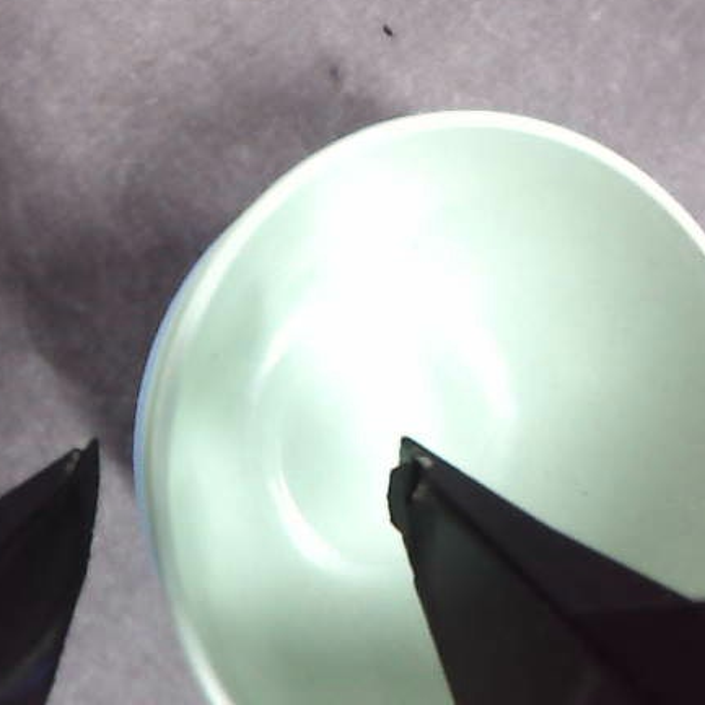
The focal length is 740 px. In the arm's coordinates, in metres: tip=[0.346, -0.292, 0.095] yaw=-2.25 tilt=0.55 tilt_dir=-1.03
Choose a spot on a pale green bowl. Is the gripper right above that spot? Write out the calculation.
Pale green bowl: pixel (476, 285)
Going straight down, the gripper lands at: (204, 456)
Gap right in the image ≈ 0.080 m
Gap up in the image ≈ 0.046 m
Image right, in the arm's axes = (cos(yaw), sin(yaw)) = (cos(-2.25), sin(-2.25)) = (-0.628, -0.778)
Image up, in the arm's axes = (-sin(yaw), cos(yaw)) = (0.778, -0.628)
Move = gap right × image right + gap up × image up = 0.080 × (-0.628, -0.778) + 0.046 × (0.778, -0.628) = (-0.014, -0.091) m
Goal = tip + move = (0.346, -0.292) + (-0.014, -0.091) = (0.332, -0.383) m
Distance to move = √((-0.014)² + (-0.091)²) = 0.092 m
Lined up (within 0.02 m)? 0.092 ≥ 0.02, so no
